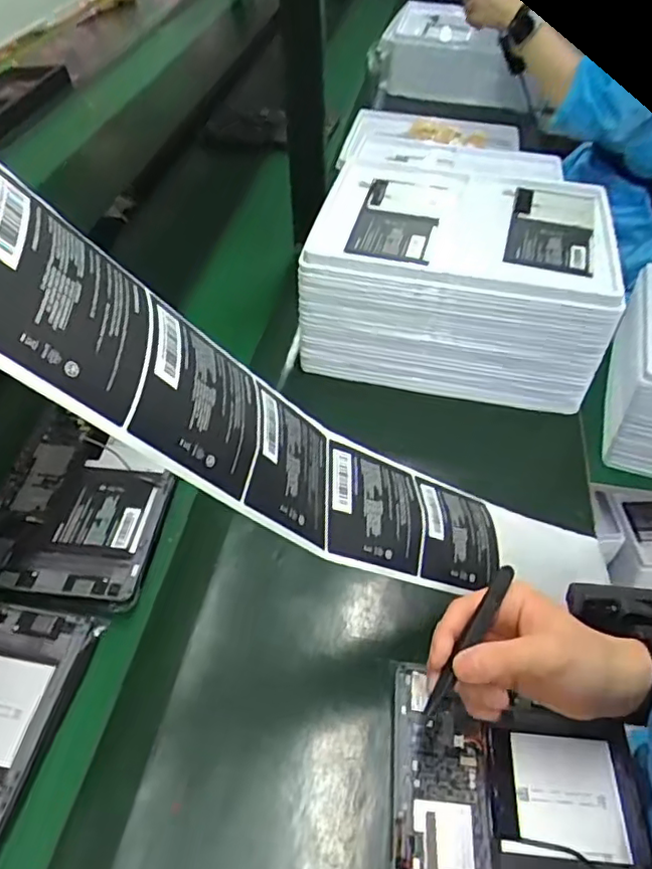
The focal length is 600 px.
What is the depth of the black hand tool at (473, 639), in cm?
37.5
